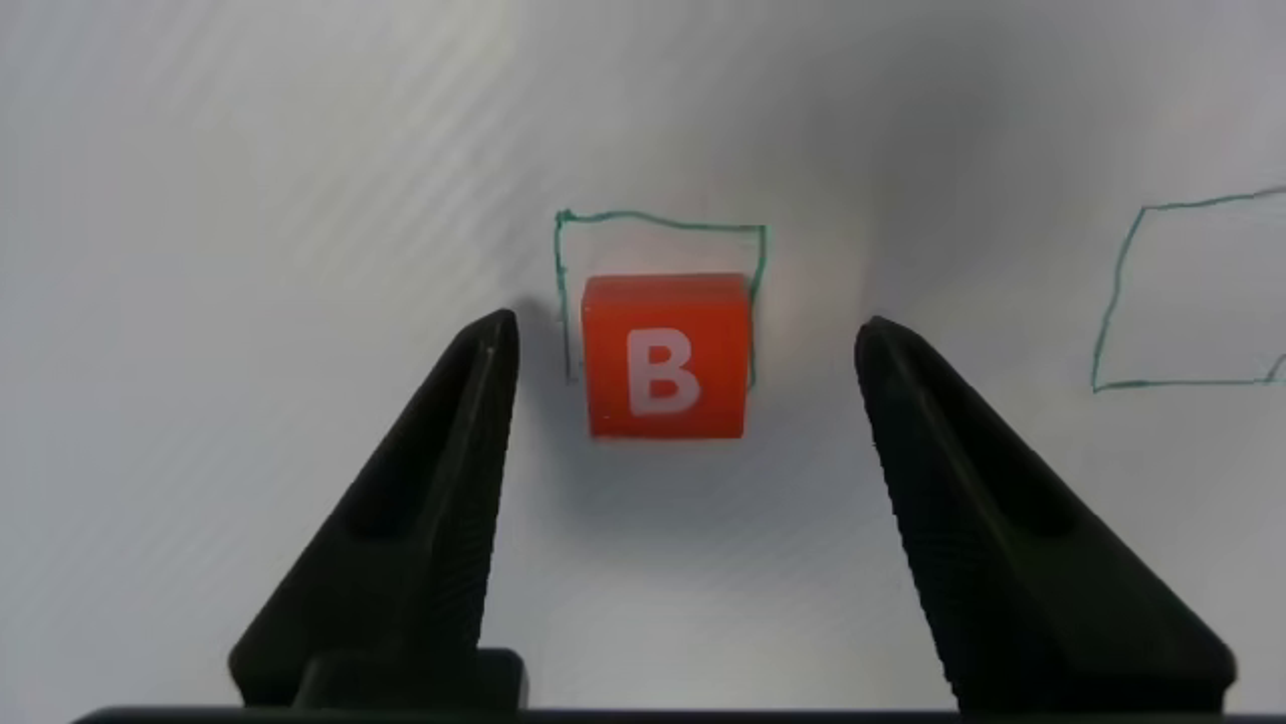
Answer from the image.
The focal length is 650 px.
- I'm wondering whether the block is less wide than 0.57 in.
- nope
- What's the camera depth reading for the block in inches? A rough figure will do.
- 5 in
